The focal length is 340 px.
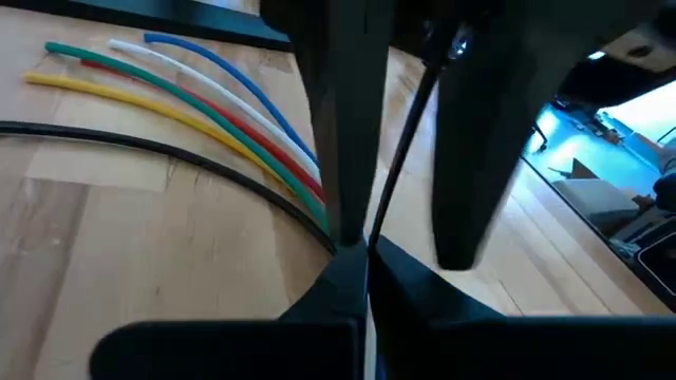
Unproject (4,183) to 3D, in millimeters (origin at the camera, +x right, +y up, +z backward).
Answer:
(-96, 3, -97)

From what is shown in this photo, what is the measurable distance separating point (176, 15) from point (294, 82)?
8.2cm

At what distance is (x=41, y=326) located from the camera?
78 mm

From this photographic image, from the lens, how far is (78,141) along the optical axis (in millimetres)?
119

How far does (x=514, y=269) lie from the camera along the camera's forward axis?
18.7 centimetres

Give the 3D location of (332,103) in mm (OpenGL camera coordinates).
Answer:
(-2, 18, -68)

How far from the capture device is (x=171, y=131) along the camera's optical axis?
14.2 centimetres

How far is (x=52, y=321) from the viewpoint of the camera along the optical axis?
0.261ft

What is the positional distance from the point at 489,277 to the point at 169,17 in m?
0.24

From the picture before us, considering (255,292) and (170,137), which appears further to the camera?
(170,137)

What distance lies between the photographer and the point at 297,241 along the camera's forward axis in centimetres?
13.1

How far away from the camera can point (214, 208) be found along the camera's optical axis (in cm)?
12.4

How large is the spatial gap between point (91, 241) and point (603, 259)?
30.9 centimetres

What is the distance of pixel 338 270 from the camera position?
7.8 cm

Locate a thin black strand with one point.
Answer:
[407,137]

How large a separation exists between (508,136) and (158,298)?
0.10m

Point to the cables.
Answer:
[211,111]

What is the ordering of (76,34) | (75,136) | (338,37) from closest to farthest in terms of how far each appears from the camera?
(338,37)
(75,136)
(76,34)

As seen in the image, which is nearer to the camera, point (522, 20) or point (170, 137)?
point (522, 20)
